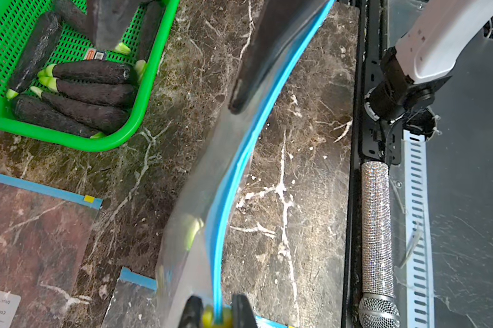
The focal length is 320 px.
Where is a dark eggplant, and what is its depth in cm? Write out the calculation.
Location: (31, 110)
Edge pixels: (12, 103), (99, 132)
Apparent span = sqrt((99 - 12)^2 + (132 - 103)^2) = 92 px
Actual span: about 13.3 cm
Distance from the camera = focal length * actual span / apparent span = 320 * 13.3 / 92 = 46.3 cm
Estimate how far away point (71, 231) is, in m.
0.46
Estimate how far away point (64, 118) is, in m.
0.48
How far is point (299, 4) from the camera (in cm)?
10.0
